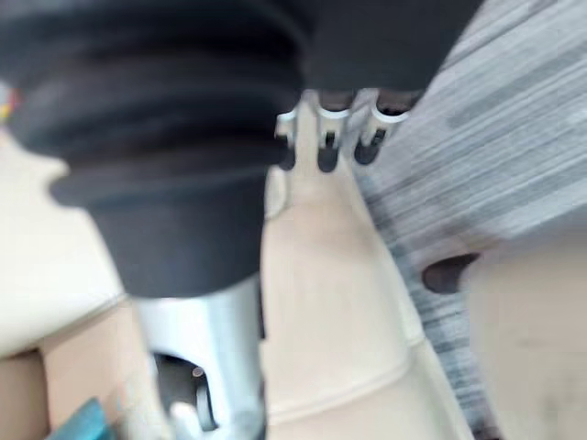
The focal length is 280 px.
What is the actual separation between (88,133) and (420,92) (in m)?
0.092

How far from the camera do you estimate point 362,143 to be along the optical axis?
15.5 cm

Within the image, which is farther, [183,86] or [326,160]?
[326,160]

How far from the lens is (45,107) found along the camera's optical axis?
40 mm

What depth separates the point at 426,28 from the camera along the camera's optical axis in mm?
61

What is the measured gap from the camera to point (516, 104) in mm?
472

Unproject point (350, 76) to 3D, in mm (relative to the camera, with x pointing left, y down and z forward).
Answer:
(-17, -41, 74)

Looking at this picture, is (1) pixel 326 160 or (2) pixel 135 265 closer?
(2) pixel 135 265

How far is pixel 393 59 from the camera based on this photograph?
7.0 cm

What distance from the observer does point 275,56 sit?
48 millimetres

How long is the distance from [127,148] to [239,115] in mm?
19

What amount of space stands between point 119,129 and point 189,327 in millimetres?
36

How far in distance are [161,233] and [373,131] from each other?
0.382 ft

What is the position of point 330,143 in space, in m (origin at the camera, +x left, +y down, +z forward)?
(-0.026, -0.051, 0.159)

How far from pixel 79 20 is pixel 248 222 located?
0.038 metres

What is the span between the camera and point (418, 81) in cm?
8.1

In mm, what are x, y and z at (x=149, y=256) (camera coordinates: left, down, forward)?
(24, 5, 49)

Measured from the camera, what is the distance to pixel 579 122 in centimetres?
42.7

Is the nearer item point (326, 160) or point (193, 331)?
point (193, 331)

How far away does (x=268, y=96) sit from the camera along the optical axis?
0.163 feet
